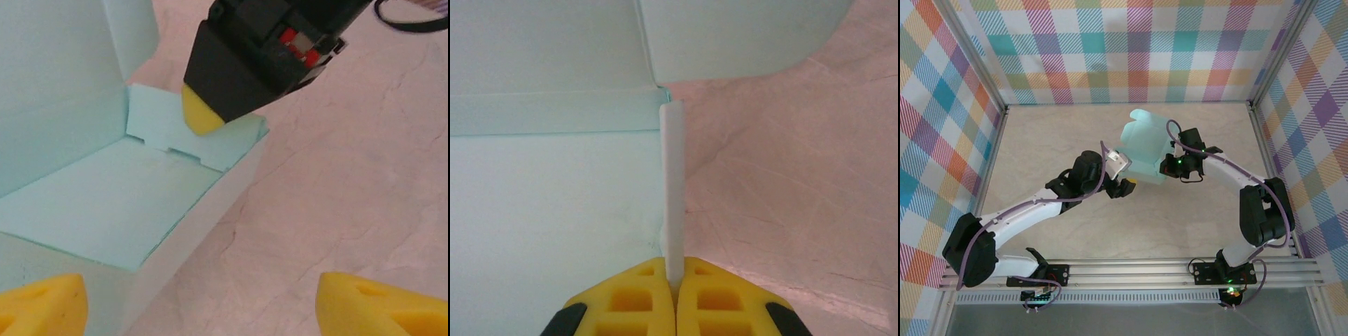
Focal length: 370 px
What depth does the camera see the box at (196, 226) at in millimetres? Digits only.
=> 169
